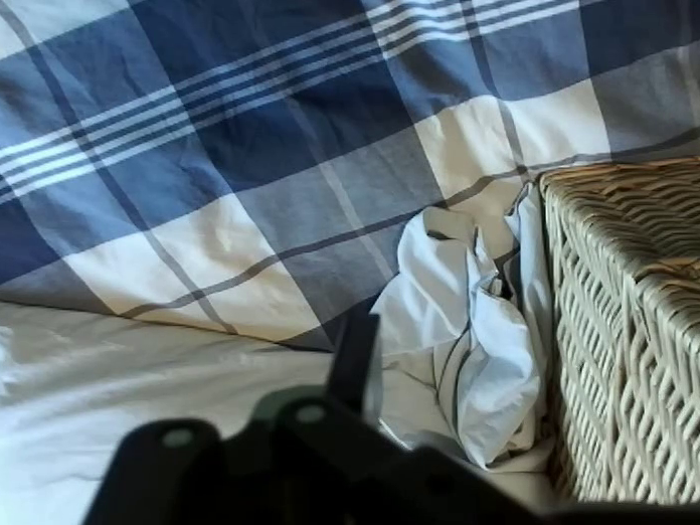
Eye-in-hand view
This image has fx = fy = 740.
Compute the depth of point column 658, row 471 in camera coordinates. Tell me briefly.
The range from the camera to point column 658, row 471 is 0.437 meters.
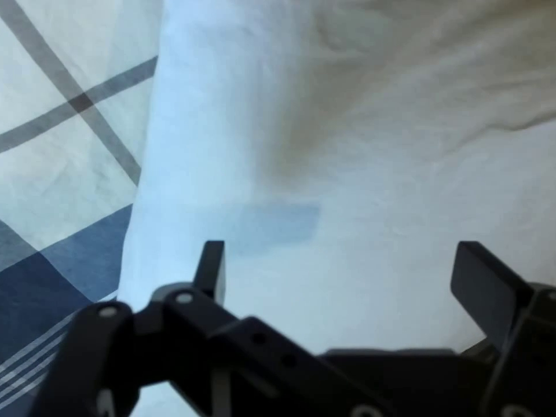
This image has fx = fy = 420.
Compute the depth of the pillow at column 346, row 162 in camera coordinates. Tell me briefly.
The range from the camera to the pillow at column 346, row 162 is 0.199 meters.
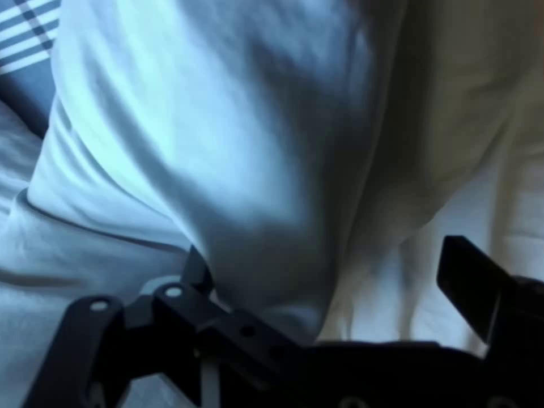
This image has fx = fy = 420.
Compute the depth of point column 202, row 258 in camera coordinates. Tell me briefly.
The range from the camera to point column 202, row 258 is 0.136 meters.
